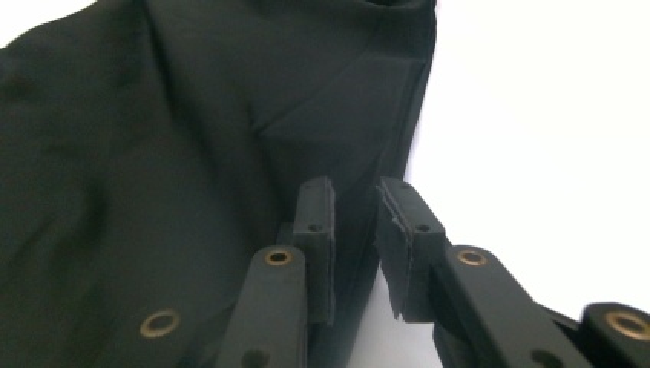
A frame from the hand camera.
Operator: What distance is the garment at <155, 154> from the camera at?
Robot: about 18.0 cm
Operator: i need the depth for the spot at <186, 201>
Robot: about 16.9 cm
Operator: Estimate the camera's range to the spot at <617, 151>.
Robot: about 16.3 cm
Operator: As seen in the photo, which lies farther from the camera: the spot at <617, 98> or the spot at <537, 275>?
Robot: the spot at <617, 98>
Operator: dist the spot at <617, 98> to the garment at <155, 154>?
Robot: about 25.1 cm
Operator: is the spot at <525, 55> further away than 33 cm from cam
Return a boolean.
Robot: false
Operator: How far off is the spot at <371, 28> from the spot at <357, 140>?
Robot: about 7.8 cm
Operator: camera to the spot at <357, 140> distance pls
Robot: about 17.5 cm
